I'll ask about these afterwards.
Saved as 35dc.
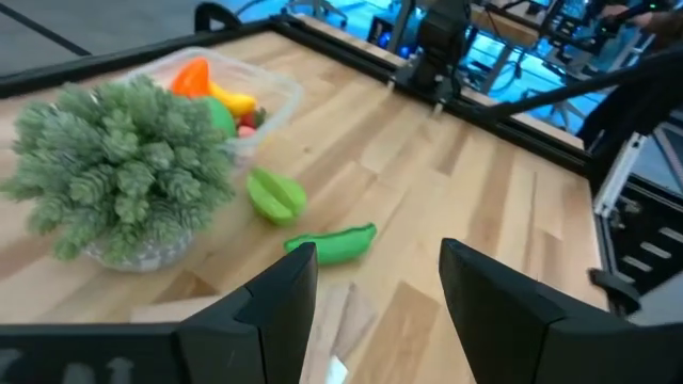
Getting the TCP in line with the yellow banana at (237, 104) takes 15.3 centimeters left and 1.4 centimeters up.
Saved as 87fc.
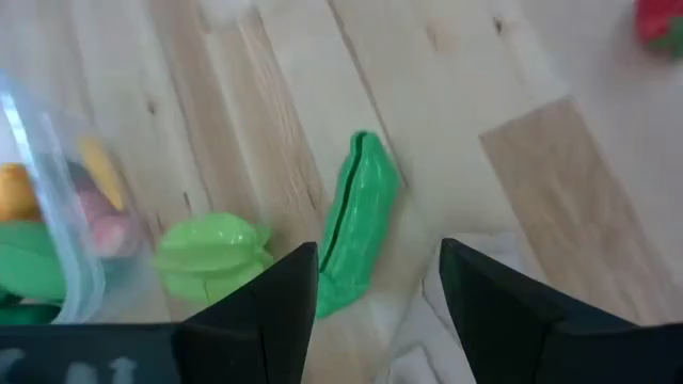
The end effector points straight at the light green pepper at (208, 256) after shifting 8.0 centimeters left and 3.4 centimeters down.
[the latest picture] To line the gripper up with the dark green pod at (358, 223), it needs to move 0.4 centimeters left.
